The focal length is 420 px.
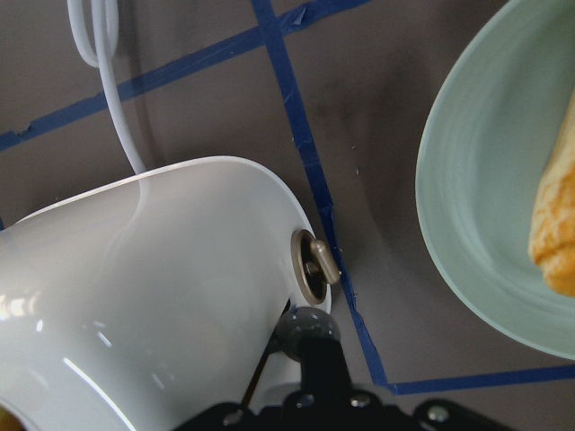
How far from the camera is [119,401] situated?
0.111 m

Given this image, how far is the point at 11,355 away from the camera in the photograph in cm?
11.1

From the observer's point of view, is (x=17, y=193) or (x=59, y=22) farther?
(x=17, y=193)

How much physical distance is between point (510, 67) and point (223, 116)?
0.493 feet

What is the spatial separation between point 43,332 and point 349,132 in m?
0.171

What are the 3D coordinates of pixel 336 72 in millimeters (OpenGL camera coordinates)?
(23, 74, -219)

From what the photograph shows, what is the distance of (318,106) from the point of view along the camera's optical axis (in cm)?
22.7

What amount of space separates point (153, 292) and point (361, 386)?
7.91 inches

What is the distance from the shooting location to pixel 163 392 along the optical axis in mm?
116

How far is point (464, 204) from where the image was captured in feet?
0.720

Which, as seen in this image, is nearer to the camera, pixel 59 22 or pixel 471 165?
pixel 471 165

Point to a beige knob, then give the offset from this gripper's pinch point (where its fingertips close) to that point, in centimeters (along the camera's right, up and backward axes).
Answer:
(315, 266), offset (0.1, 3.3, -5.0)

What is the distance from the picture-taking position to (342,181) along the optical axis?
240 millimetres

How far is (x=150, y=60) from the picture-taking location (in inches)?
9.43

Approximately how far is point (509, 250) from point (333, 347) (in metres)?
0.132

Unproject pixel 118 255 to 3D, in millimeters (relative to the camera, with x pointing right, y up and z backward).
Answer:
(-56, -14, -133)

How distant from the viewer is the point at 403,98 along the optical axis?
216mm

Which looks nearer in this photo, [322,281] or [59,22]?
[322,281]

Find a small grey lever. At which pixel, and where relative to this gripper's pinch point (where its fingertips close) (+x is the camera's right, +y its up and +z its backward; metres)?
(310, 325), offset (-0.004, 0.016, -0.003)
